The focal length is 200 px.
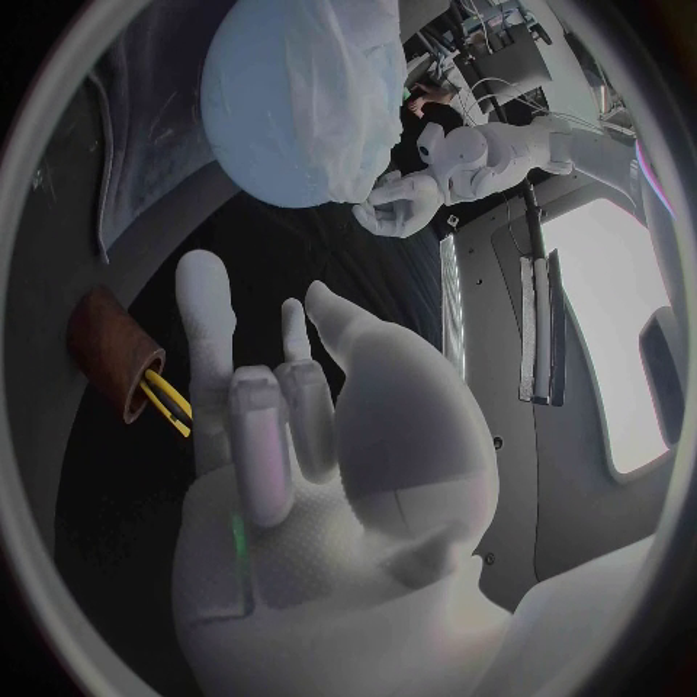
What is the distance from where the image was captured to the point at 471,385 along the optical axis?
56.46 inches

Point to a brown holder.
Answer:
(115, 350)

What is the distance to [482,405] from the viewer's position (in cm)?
129.0
